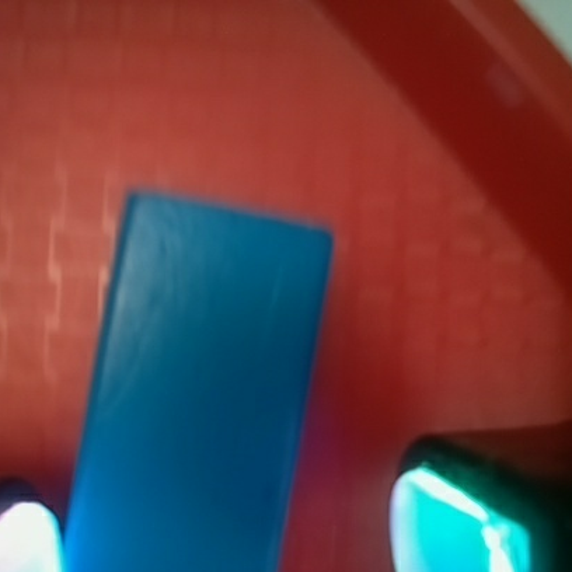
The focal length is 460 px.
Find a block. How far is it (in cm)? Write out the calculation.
Position in the image: (201, 422)
Edges: (89, 409), (297, 445)
Apparent span = √((297 - 89)² + (445 - 409)²) = 211 px
Physical span ≈ 3.8 cm
Depth = focal length · physical span / apparent span = 460 · 3.8 / 211 = 8.3 cm
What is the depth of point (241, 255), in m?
0.083
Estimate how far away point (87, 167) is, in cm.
9.7
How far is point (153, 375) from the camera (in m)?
0.081
